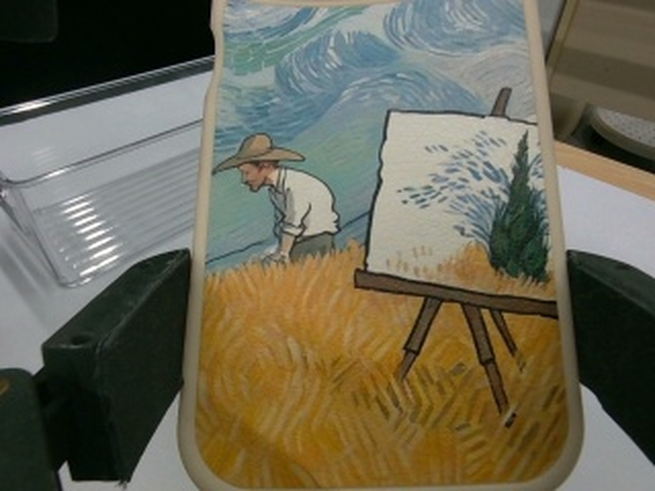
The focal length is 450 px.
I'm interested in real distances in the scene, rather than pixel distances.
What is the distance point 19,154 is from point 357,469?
0.304 metres

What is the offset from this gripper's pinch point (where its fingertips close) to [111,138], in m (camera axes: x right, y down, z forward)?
(-0.168, -0.087, 0.213)

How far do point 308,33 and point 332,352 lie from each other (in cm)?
6.6

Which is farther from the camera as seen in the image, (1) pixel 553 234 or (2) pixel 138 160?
(2) pixel 138 160

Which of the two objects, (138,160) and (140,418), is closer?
(140,418)

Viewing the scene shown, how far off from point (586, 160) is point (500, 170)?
43.1 cm

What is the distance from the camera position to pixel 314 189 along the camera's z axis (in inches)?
3.37

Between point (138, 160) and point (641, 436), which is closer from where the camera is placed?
point (641, 436)

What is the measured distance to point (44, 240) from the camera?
0.246 meters

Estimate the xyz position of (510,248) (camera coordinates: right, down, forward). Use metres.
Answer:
(0.034, 0.001, 0.082)

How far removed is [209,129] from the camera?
0.092 m

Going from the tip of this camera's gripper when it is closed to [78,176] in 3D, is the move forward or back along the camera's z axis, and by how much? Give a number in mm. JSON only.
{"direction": "forward", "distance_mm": 120}

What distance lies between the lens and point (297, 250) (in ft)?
0.273

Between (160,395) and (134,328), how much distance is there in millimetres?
16

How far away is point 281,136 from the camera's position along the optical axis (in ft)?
0.293

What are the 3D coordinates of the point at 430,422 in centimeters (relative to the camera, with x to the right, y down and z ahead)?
(1.9, 3.2, 7.9)

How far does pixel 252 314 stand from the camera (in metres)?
0.083

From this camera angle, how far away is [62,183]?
228 millimetres

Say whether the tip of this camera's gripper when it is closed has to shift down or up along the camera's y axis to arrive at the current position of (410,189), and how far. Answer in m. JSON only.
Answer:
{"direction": "up", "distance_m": 0.019}

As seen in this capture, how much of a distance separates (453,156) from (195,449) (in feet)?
0.236

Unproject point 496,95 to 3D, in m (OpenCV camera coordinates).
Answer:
(0.034, -0.030, 0.088)

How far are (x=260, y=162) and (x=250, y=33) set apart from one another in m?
0.031

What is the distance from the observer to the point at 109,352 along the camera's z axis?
61 mm

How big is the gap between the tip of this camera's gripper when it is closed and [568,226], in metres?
0.268

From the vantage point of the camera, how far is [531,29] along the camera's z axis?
9.2 cm
